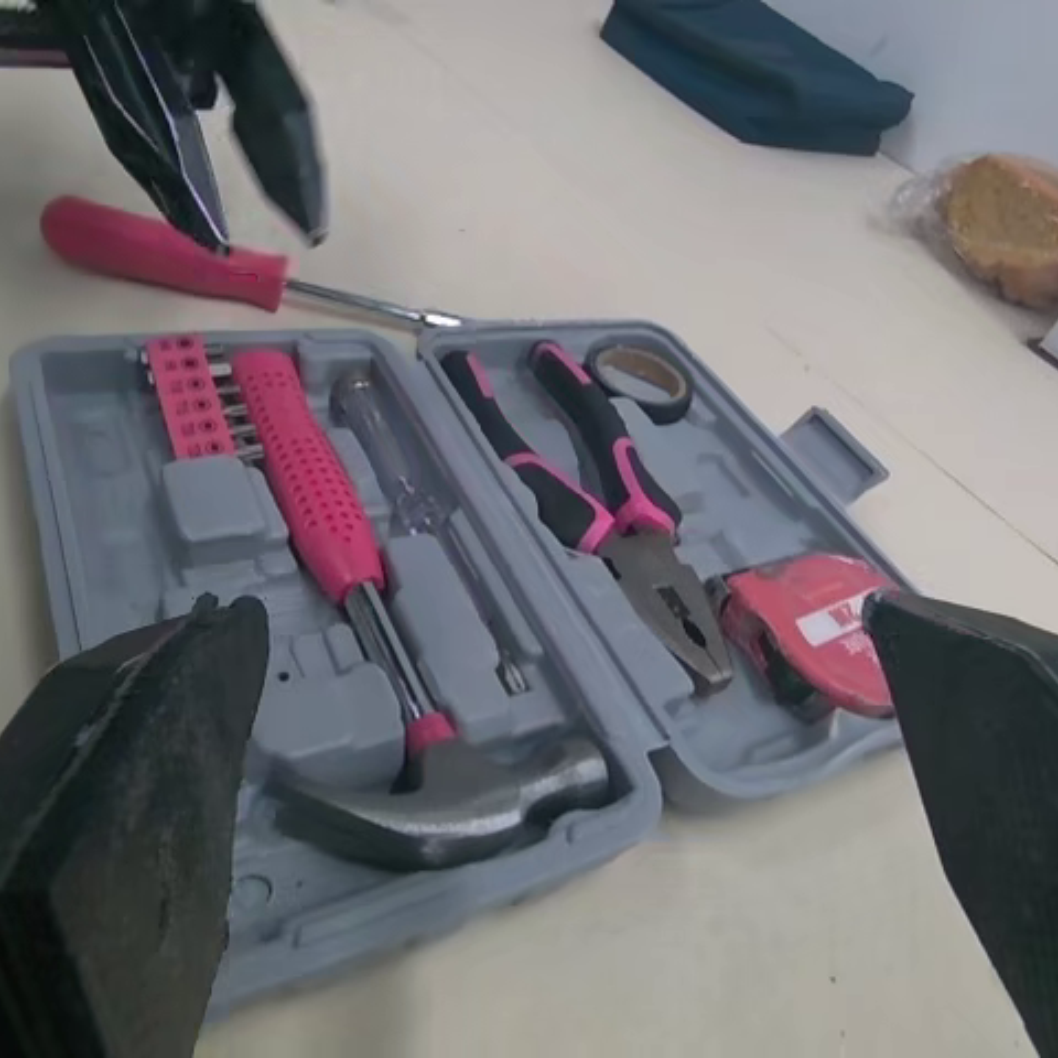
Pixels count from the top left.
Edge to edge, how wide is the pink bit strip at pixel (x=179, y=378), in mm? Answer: About 17 millimetres
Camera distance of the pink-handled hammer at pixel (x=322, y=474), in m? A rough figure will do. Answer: About 0.24 metres
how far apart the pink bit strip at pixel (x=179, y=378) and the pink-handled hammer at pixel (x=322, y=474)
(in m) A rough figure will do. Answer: About 0.06 metres
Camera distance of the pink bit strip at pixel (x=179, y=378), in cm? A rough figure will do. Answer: About 26 centimetres
